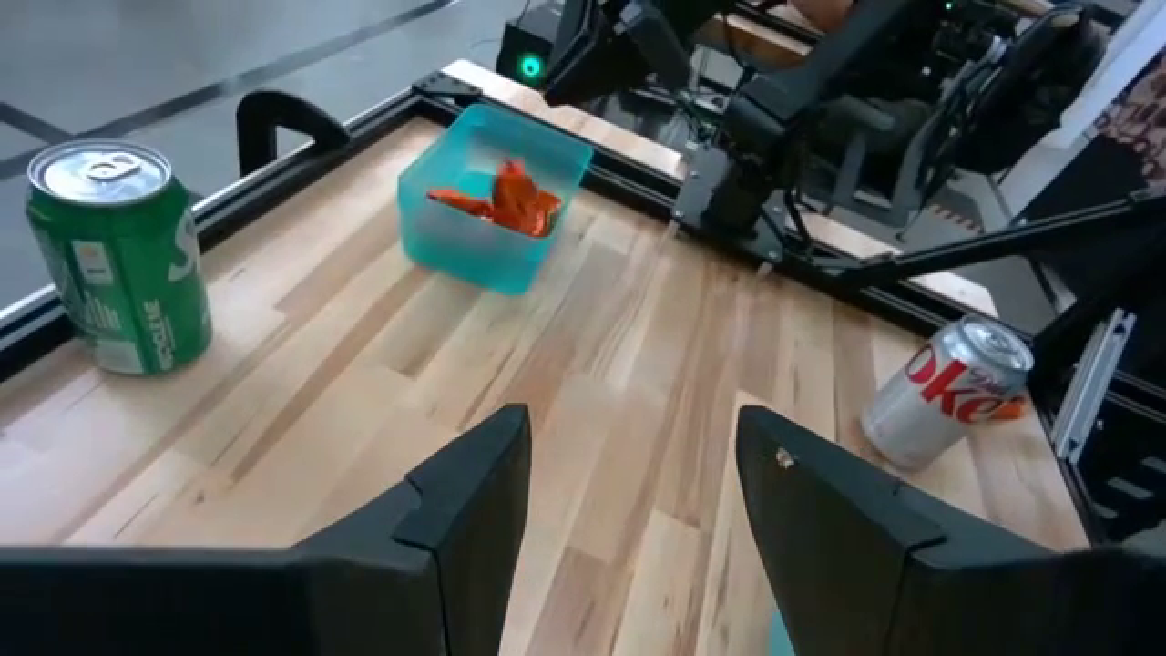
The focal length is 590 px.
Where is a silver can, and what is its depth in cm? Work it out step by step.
Position in the image: (966, 374)
Edges: (877, 447), (1013, 334)
Span in the image = sqrt((1013 - 877)^2 + (447 - 334)^2) = 177 px
Physical span ≈ 12.9 cm
Distance from the camera = focal length * physical span / span in the image = 590 * 12.9 / 177 = 43.0 cm
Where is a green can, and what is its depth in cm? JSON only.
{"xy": [112, 219], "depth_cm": 27.2}
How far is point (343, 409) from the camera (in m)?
0.37
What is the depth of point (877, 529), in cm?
6.5
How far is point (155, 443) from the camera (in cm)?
32.1
